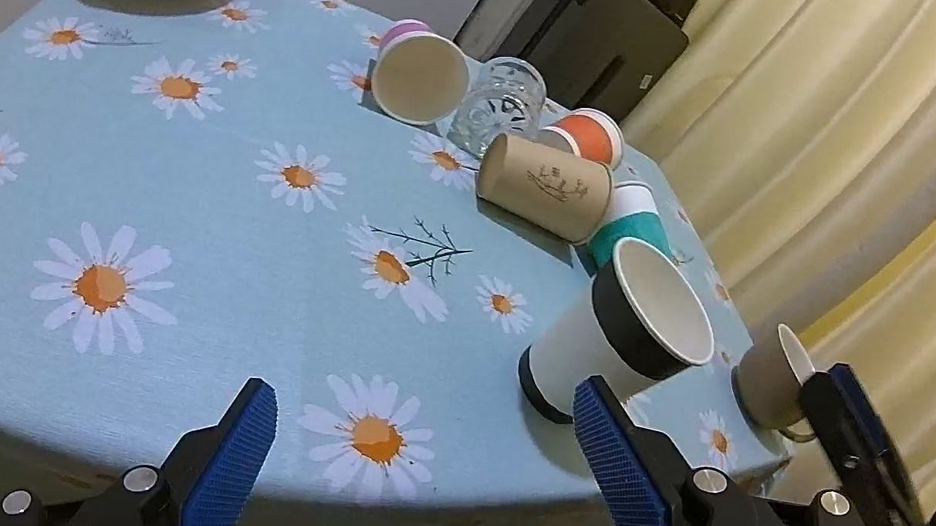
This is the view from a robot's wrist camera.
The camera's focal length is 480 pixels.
If the teal-sleeved cup gets towed away from the middle of the image, which side goes last, right or left?
(a) left
(b) right
a

Between saying the teal-sleeved cup is on the photo's right and saying it is on the photo's left, which is accurate, the second or the first?
(a) the second
(b) the first
b

